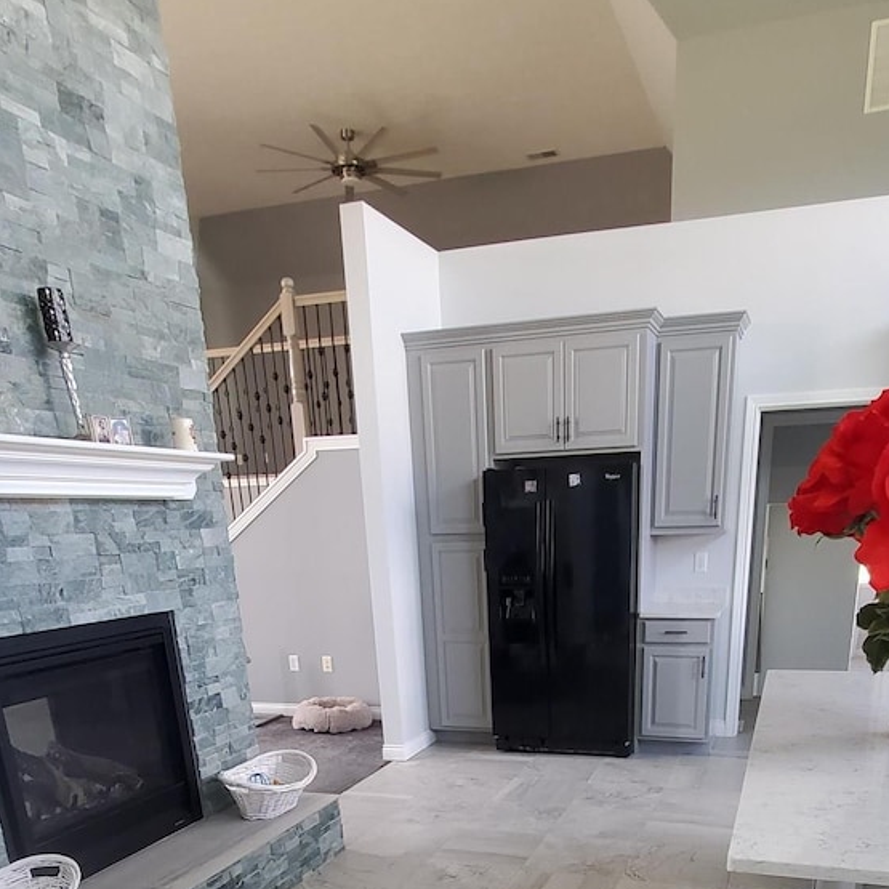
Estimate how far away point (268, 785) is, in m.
2.67
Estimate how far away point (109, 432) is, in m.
2.26
